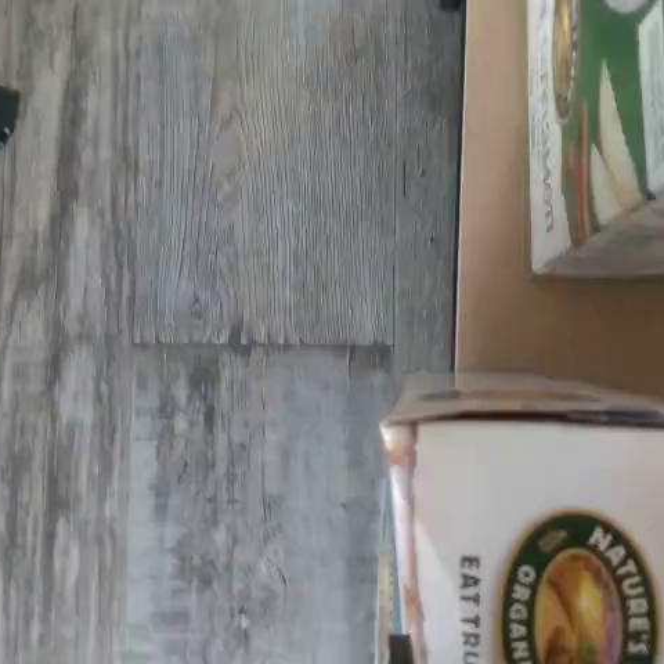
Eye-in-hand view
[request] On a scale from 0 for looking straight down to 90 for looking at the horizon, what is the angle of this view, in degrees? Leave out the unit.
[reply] 6
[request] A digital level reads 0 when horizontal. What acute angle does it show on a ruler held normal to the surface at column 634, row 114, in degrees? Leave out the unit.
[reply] 2
